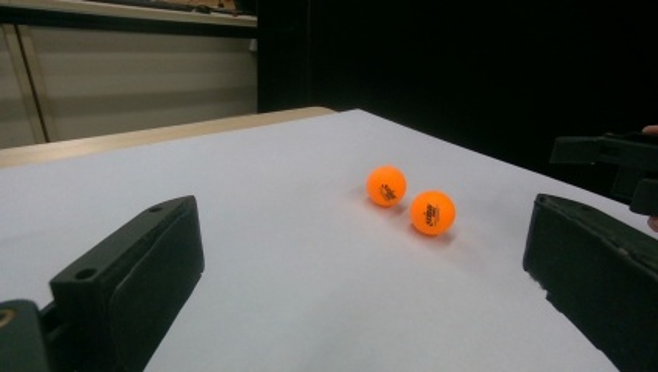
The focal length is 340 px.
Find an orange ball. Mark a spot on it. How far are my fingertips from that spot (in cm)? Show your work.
Where the fingertips would meet: at (357, 208), depth: about 11.4 cm
Orange ball: at (387, 182), depth: about 32.4 cm
Forward = object depth - fingertip depth = 32.4 - 11.4 = 21.0 cm
Right of the fingertips: about 4.6 cm
Down from the fingertips: about -1.1 cm
Distance = sqrt(forward^2 + right^2 + down^2) = sqrt(21.0^2 + 4.6^2 + (-1.1)^2) = 21.5 cm
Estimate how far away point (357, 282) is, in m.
0.245
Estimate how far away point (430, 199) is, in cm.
29.6
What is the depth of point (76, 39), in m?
1.193
